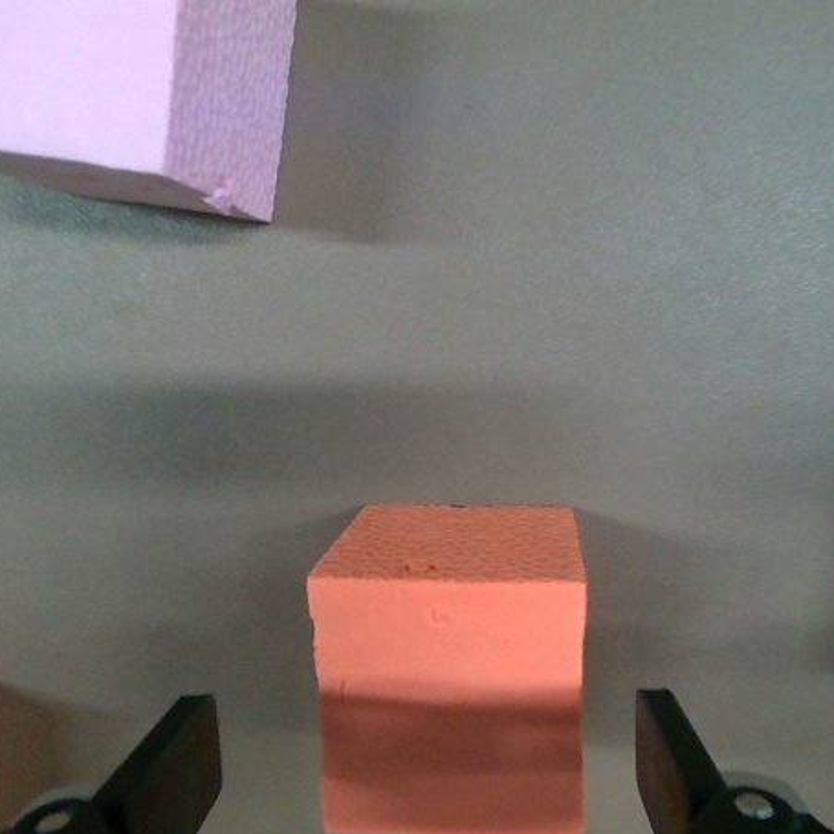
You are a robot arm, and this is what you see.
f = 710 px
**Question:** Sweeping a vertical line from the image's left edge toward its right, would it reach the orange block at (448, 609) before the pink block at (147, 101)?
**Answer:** no

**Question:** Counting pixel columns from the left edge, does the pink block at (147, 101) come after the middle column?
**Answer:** no

